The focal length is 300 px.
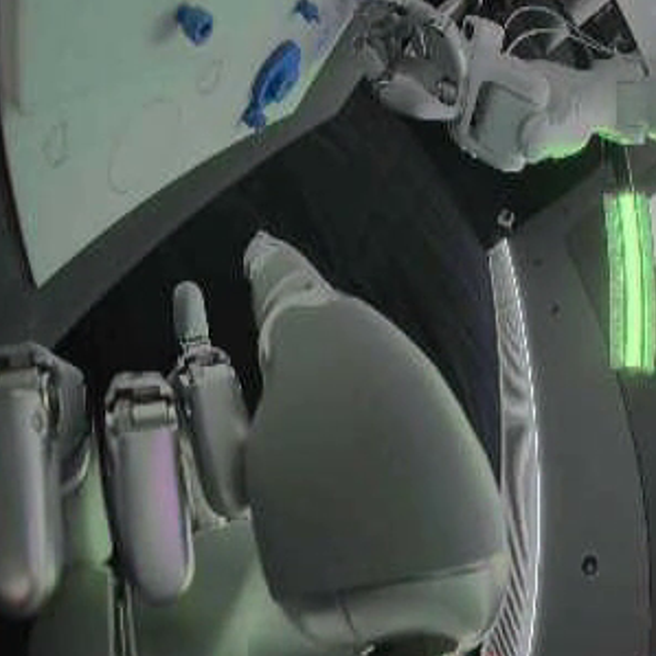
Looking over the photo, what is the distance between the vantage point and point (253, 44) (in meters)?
0.181

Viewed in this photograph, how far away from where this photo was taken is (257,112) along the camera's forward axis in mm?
258

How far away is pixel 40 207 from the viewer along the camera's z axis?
0.096 metres

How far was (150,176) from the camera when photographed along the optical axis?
0.185m

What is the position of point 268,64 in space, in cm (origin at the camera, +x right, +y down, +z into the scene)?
(-4.5, -18.7, 21.8)

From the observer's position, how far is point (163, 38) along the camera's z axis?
0.105 metres

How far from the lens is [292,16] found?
19.3cm

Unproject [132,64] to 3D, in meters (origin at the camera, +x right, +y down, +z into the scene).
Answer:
(-0.088, -0.104, 0.099)

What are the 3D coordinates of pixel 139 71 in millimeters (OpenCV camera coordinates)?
(-89, -106, 106)

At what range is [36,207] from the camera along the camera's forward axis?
0.304 ft

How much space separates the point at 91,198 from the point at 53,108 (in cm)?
7.0

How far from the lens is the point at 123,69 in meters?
0.096

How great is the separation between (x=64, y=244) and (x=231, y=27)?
0.507ft

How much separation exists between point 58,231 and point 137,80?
0.084 meters

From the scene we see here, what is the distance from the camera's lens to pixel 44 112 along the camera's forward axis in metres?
0.069
